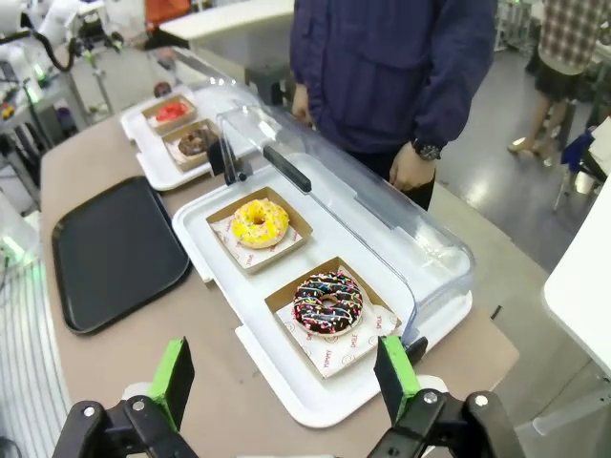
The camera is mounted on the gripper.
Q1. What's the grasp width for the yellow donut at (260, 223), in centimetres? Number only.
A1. 8.9

